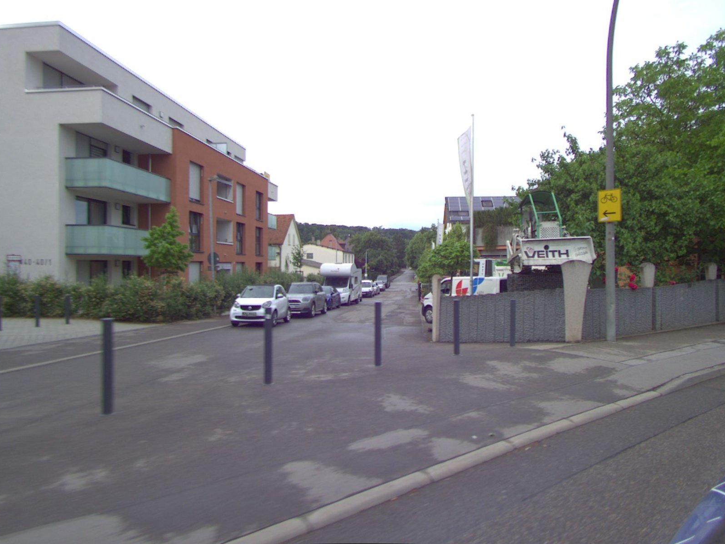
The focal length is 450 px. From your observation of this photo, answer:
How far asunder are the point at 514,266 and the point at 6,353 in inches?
502

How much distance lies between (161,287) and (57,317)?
154 inches

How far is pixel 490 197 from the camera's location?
6851cm

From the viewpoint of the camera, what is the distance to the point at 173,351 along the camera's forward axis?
1000 centimetres

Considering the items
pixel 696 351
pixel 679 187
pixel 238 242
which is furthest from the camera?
pixel 238 242

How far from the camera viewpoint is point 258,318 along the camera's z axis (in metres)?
16.5

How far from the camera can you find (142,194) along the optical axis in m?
22.2

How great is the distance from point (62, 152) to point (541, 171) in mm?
19926

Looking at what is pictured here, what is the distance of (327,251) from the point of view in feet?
251

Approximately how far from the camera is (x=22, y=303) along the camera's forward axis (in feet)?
56.0

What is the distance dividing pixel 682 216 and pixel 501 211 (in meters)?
19.5

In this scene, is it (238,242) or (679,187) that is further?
(238,242)

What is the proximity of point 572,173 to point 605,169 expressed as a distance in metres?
0.91

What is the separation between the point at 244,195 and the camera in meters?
34.6

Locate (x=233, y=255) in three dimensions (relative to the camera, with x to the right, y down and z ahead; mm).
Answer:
(-9280, -1166, 32414)

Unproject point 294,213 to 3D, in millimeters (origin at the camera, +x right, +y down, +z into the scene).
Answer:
(-8241, -6852, 54647)

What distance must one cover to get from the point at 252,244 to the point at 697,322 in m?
30.2

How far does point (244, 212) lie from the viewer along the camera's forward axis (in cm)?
3462

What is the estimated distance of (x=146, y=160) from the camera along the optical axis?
82.0 ft

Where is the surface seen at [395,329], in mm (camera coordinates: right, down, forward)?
(1162, 1941, 15782)

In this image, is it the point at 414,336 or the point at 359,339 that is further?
the point at 414,336

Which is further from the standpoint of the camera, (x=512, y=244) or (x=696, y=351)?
(x=512, y=244)

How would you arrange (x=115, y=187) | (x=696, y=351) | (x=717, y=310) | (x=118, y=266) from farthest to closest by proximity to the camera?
1. (x=118, y=266)
2. (x=115, y=187)
3. (x=717, y=310)
4. (x=696, y=351)
